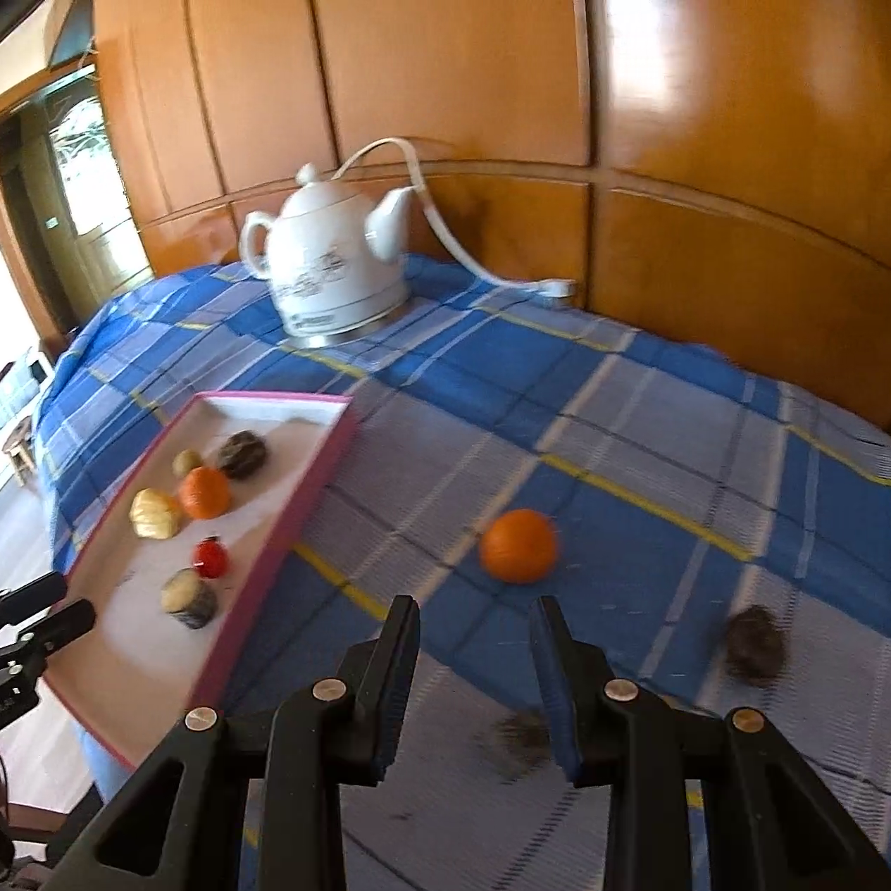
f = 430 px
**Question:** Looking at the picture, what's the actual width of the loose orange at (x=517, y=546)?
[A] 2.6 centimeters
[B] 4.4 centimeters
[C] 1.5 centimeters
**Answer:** B

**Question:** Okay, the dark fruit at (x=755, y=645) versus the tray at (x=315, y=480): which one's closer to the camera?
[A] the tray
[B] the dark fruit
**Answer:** B

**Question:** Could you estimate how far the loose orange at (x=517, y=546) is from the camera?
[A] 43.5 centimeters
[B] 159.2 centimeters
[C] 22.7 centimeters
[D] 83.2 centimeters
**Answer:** C

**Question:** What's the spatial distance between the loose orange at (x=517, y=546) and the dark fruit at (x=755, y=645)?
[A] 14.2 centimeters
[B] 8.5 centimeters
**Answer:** A

